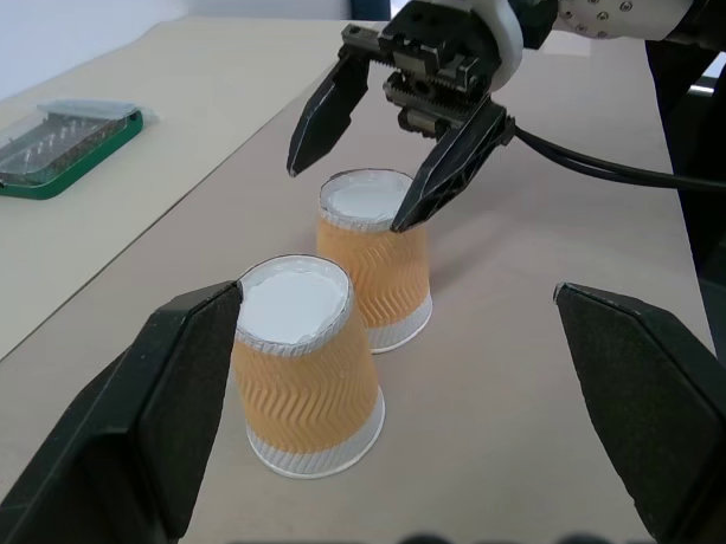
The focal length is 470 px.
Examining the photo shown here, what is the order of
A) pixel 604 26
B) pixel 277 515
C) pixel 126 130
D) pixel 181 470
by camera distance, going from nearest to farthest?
pixel 181 470, pixel 277 515, pixel 604 26, pixel 126 130

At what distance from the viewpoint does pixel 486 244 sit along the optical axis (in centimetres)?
32.4

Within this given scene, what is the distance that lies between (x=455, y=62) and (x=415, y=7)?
0.039 m

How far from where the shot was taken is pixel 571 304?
98 mm

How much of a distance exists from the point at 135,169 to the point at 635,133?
46.4 cm

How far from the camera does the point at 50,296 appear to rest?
0.320 m

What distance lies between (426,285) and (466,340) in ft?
0.124

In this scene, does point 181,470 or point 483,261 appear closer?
point 181,470

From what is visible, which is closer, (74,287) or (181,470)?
(181,470)

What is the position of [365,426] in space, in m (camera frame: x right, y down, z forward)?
(0.001, 0.073, 0.224)

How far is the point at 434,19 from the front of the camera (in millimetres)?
218

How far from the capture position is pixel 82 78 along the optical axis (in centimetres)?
65.6

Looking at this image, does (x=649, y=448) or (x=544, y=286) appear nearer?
(x=649, y=448)

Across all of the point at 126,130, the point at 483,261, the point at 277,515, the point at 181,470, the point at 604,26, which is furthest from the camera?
the point at 126,130

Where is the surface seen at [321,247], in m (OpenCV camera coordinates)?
(-0.021, -0.012, 0.235)

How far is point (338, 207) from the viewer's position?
223 millimetres

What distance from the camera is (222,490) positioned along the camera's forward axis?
213 mm

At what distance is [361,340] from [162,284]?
0.186 m

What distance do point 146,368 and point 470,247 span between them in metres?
0.279

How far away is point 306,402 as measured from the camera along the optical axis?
186 millimetres

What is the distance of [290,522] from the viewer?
20.1 cm

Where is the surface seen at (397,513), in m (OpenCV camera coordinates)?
(0.015, 0.103, 0.201)

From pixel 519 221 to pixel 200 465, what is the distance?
0.304 metres
